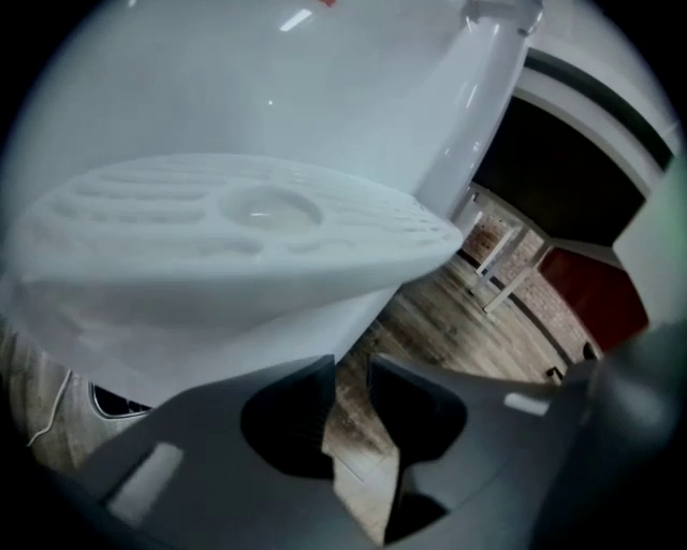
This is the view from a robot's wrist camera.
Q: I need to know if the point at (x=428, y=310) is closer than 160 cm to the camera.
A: yes
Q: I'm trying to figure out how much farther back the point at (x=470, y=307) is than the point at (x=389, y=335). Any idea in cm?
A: roughly 34.2 cm
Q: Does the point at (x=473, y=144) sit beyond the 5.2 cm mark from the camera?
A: yes
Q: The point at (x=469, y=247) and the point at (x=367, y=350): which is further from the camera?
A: the point at (x=469, y=247)
